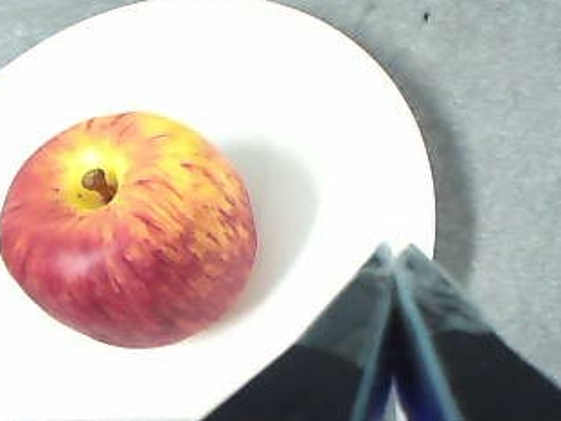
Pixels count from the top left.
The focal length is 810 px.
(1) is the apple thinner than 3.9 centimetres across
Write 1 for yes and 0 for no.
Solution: 0
